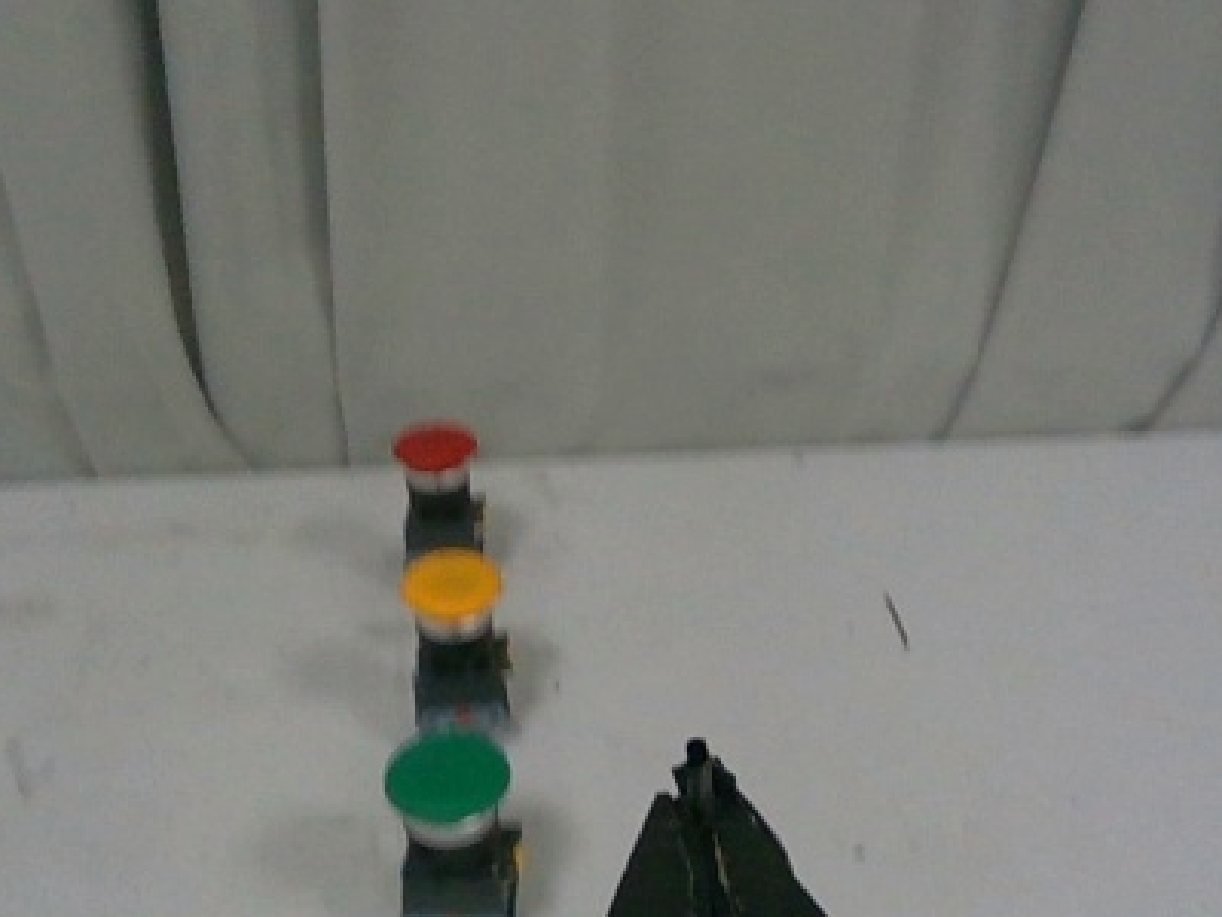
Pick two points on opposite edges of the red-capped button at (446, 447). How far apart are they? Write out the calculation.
Physical size ≈ 3.6 cm
Endpoints: (395, 447), (475, 447)
Size in the image = 475 − 395 = 80 px
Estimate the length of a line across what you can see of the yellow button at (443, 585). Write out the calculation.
Physical size ≈ 3.5 cm
Endpoints: (404, 585), (499, 585)
Size in the image = 499 − 404 = 95 px
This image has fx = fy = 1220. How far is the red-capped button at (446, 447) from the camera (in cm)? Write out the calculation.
Depth = focal length × physical size / size in the image = 1220 × 3.6 / 80 = 54.9 cm
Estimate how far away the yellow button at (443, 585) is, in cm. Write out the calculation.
Depth = focal length × physical size / size in the image = 1220 × 3.5 / 95 = 44.9 cm
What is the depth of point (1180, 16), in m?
0.530
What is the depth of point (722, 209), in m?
0.586
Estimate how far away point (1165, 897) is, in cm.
41.4
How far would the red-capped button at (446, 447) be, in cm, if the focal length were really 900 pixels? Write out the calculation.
Depth = focal length × physical size / size in the image = 900 × 3.6 / 80 = 40.5 cm
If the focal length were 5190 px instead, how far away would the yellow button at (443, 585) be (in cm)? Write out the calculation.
Depth = focal length × physical size / size in the image = 5190 × 3.5 / 95 = 191.2 cm
